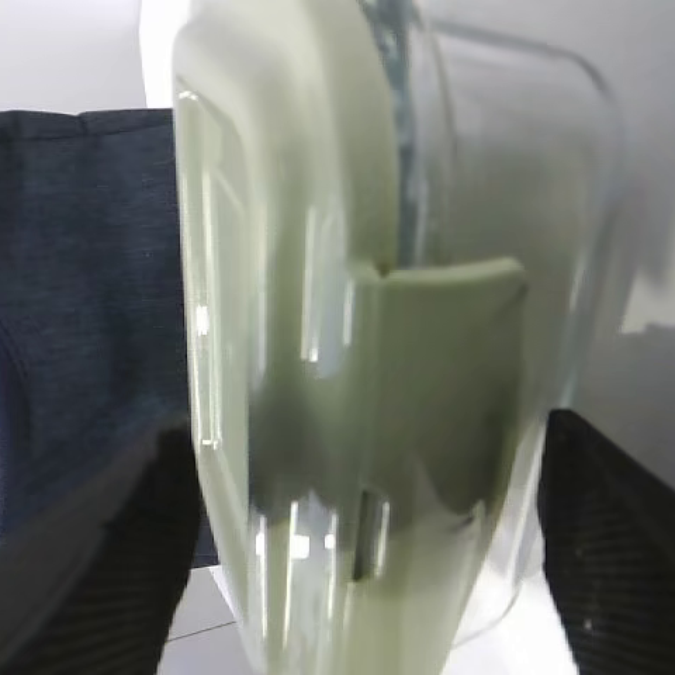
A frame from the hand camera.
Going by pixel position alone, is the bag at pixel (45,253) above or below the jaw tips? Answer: Above.
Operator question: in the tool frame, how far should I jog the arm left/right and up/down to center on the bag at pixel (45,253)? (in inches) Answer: 5.6 inches to the left / 1.4 inches down.
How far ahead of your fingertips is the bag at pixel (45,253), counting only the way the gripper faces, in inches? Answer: Approximately 8.1 inches.
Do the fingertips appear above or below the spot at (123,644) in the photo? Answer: Above.
